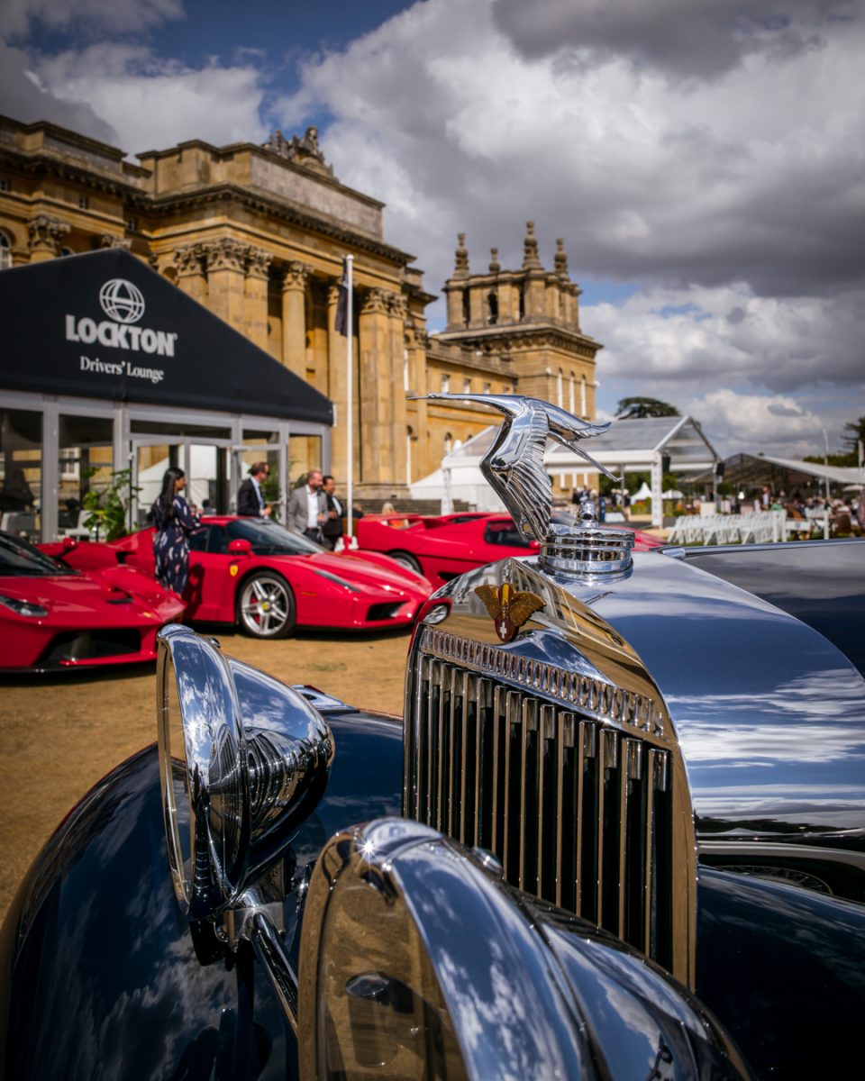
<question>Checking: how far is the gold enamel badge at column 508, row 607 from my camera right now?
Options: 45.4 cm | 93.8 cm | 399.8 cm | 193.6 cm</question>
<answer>93.8 cm</answer>
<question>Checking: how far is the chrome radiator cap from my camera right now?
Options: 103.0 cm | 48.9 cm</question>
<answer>103.0 cm</answer>
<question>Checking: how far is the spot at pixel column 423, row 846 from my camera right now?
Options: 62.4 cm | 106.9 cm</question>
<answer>62.4 cm</answer>
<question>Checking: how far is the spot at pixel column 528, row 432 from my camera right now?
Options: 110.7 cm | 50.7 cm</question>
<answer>110.7 cm</answer>
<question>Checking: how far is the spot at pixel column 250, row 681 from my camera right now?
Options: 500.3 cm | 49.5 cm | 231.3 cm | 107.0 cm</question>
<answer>107.0 cm</answer>
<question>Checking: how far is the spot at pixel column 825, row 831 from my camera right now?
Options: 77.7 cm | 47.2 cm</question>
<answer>77.7 cm</answer>
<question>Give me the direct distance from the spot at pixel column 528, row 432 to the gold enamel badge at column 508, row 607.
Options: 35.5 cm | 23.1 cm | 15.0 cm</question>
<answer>23.1 cm</answer>
